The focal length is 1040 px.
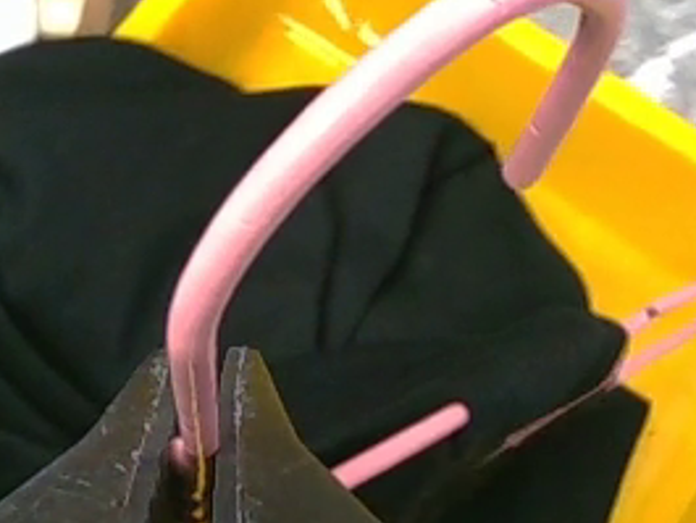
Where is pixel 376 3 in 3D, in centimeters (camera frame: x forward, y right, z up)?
(34.9, 0.9, 8.6)

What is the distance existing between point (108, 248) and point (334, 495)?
0.205 m

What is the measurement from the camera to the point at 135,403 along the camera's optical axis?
11.7 cm

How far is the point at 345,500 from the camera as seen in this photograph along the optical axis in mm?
91

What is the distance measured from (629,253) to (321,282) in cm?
11.8

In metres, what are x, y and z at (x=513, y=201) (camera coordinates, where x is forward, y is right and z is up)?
(0.358, 0.055, 0.021)

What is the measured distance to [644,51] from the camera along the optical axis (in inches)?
15.77

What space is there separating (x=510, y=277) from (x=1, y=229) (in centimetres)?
16.3

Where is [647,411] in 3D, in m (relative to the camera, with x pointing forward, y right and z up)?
(0.342, 0.095, -0.048)

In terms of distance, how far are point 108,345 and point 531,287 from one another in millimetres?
136

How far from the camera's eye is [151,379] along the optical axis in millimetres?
127

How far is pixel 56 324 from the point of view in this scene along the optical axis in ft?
0.926

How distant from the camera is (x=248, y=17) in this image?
0.361 m

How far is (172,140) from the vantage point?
0.972 feet

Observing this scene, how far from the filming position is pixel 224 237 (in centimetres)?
10.2

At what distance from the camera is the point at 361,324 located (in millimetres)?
324
